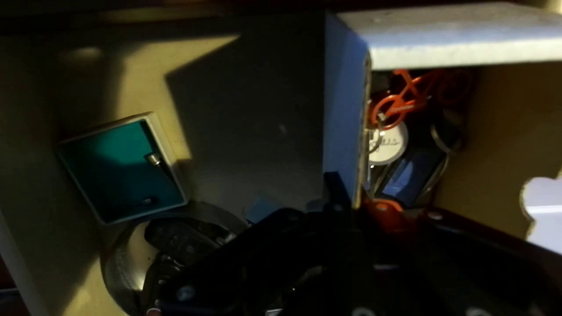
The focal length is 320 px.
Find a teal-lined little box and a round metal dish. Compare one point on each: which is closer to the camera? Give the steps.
Teal-lined little box: at (119, 170), depth ≈ 24.0 cm
Round metal dish: at (127, 263), depth ≈ 27.2 cm
Comparison: 24.0 < 27.2
Answer: teal-lined little box
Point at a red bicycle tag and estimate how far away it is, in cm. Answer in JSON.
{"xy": [401, 103], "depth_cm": 19.8}
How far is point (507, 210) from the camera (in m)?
0.18
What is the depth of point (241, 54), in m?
0.22
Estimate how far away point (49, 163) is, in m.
0.22
